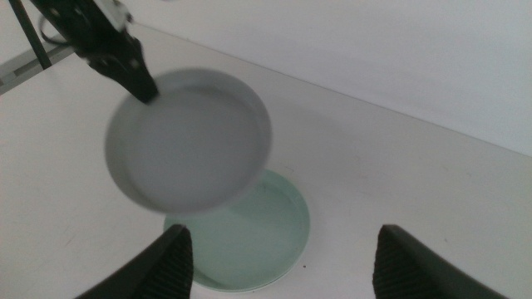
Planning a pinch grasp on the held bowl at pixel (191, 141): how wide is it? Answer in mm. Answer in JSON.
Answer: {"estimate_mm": 188}
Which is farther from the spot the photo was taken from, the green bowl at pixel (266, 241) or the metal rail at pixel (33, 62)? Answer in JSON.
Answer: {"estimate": "metal rail"}
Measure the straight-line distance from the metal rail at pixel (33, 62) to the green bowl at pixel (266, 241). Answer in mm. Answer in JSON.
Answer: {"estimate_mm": 671}
